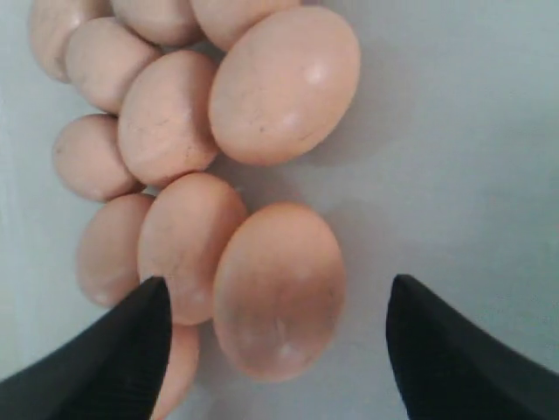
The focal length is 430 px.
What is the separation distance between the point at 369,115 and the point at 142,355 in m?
0.11

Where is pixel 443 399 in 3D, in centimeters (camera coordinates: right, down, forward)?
(2.6, 3.2, 6.7)

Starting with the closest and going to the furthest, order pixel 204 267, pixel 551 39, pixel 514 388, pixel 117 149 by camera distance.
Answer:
1. pixel 514 388
2. pixel 551 39
3. pixel 204 267
4. pixel 117 149

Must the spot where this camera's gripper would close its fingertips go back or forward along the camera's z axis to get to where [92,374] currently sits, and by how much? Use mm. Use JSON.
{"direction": "back", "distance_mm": 47}

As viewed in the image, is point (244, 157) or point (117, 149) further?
point (117, 149)

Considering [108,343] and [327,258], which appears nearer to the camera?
[108,343]

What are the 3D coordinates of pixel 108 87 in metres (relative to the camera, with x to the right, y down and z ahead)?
(-0.071, -0.043, 0.181)

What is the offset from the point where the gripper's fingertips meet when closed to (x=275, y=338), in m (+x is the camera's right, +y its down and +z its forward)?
(0.000, 0.010, 0.005)

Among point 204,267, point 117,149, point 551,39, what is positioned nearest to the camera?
point 551,39

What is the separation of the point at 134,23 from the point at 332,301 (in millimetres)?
130

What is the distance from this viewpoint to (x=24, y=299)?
12.39 inches

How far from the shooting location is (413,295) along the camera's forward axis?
9.9 cm

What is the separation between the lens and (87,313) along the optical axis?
263mm

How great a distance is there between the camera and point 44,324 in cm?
29.5

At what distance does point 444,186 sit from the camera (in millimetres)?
138

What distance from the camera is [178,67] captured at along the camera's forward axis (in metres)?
0.16

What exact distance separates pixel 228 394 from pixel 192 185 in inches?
3.81

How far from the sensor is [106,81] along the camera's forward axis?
0.18 meters

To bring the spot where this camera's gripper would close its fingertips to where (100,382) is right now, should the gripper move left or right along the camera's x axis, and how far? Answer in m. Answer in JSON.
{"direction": "left", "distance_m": 0.029}

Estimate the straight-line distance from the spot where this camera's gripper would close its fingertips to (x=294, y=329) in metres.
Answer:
0.01

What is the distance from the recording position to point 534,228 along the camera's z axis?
4.82 inches

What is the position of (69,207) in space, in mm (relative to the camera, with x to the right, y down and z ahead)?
(-134, 10, 279)

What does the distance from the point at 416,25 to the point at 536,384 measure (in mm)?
116

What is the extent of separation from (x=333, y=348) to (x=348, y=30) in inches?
4.38

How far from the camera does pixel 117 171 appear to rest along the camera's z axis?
0.19 m

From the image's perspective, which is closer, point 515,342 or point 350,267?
point 515,342

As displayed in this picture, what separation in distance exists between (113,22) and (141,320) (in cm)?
14.3
